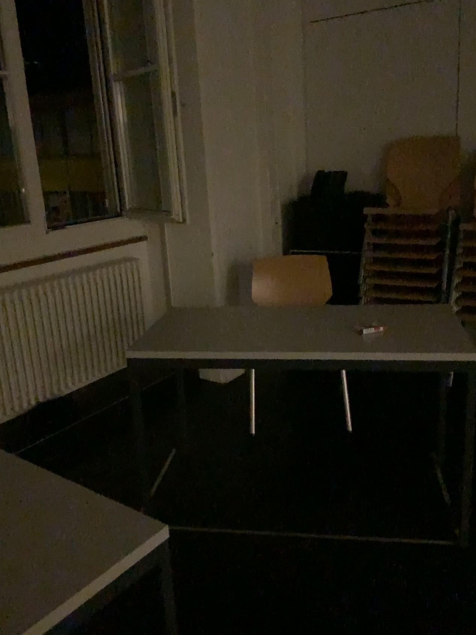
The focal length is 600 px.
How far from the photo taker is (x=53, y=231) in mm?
3235

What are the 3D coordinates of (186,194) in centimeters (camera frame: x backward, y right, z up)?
(-331, -29, 68)

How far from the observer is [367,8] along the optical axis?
12.0ft

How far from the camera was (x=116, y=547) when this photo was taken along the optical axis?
1091mm

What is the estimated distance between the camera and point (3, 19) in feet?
9.20

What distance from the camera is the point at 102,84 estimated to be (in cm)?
337

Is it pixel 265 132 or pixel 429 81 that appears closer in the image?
pixel 429 81

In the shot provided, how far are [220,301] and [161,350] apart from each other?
5.28ft

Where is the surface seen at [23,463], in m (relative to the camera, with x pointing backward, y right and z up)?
(-1.41, -0.51, -0.34)

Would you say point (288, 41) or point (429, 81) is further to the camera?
point (288, 41)

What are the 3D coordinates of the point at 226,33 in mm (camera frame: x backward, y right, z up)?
(-3395, -68, 1623)

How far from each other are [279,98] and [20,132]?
1749 millimetres

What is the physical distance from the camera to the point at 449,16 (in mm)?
3407

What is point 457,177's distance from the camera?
142 inches

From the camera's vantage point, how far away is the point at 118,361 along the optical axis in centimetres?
355

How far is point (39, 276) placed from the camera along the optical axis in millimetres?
2981

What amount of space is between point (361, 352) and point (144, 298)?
1967 millimetres

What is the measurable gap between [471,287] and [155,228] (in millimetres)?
1844

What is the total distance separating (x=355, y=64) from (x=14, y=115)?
213 centimetres

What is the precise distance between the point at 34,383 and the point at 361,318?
1691 mm
